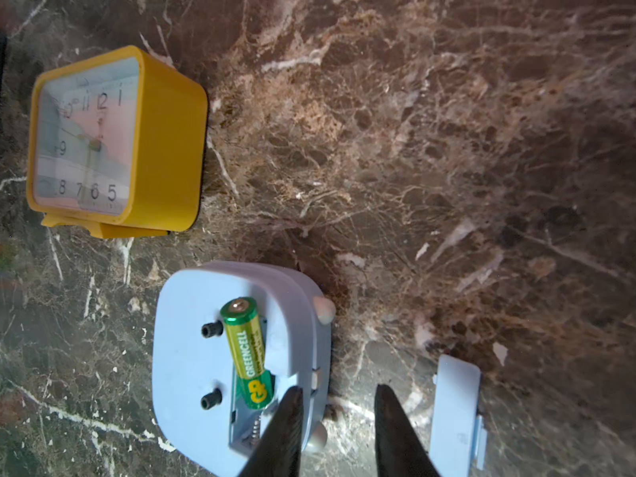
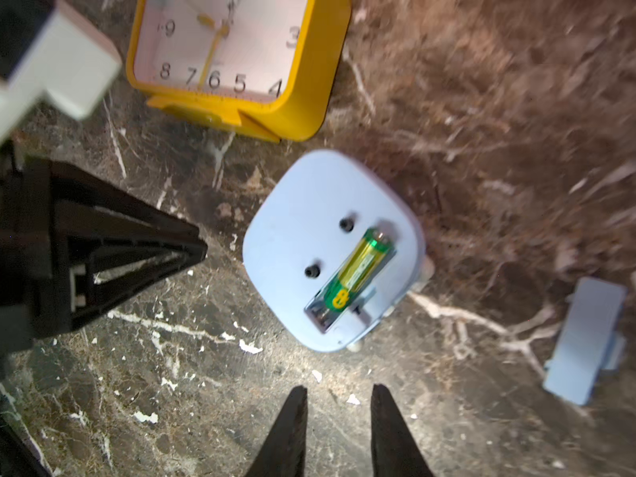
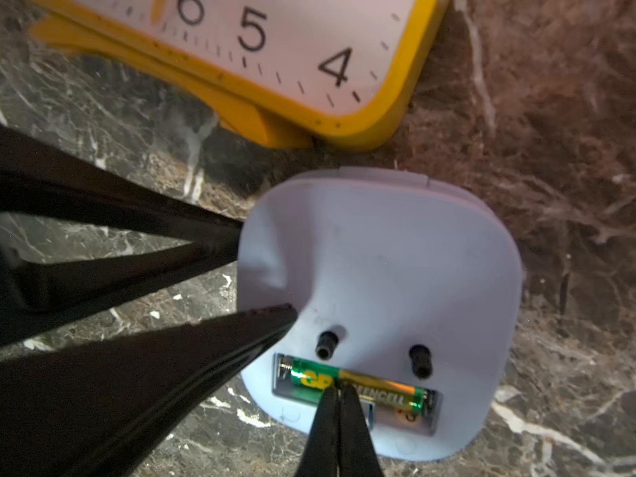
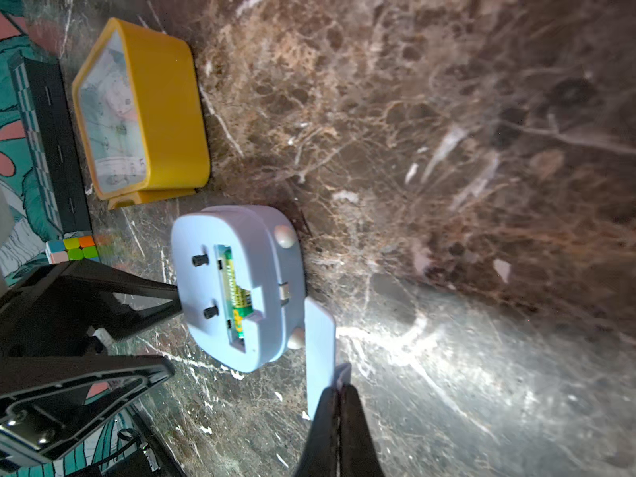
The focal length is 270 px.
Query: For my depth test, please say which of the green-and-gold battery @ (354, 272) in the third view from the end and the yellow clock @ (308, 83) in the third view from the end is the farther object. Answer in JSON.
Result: {"answer": "yellow clock"}
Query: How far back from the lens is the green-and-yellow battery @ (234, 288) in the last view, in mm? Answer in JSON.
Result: {"answer_mm": 153}
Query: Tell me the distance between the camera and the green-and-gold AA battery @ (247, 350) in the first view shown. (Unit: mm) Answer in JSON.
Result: {"answer_mm": 108}
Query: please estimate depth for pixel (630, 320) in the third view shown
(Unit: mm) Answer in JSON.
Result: {"answer_mm": 96}
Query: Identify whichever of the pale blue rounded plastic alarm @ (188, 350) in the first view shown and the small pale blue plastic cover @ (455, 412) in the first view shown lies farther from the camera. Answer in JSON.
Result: {"answer": "pale blue rounded plastic alarm"}
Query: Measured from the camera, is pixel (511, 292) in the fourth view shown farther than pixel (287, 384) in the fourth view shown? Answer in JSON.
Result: {"answer": false}
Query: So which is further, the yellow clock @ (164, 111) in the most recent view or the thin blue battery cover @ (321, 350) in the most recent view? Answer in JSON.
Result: {"answer": "yellow clock"}
